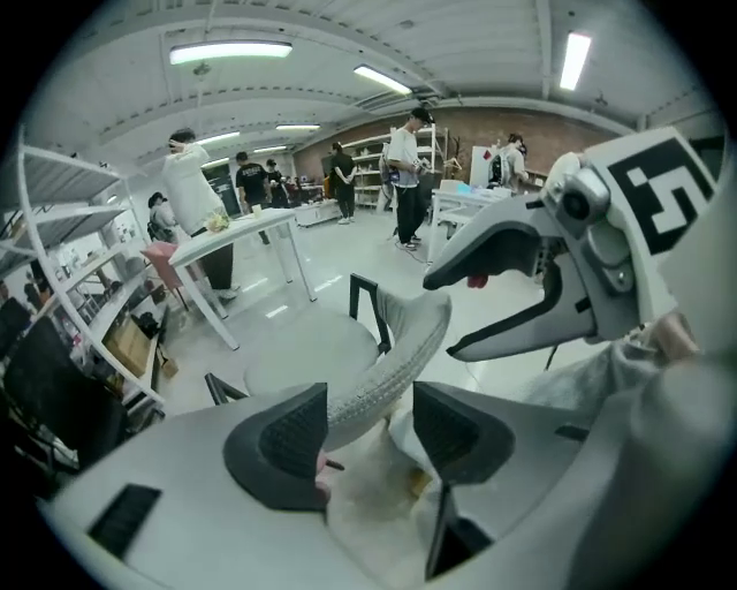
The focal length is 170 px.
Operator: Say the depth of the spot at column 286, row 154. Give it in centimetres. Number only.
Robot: 491.0
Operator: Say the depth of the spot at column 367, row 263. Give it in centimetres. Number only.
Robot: 201.6
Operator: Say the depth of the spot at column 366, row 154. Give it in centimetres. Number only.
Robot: 398.6
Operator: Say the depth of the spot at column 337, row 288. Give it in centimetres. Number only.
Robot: 163.9
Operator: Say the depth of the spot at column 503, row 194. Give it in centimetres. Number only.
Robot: 125.3
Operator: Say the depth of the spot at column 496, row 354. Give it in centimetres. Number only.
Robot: 9.9
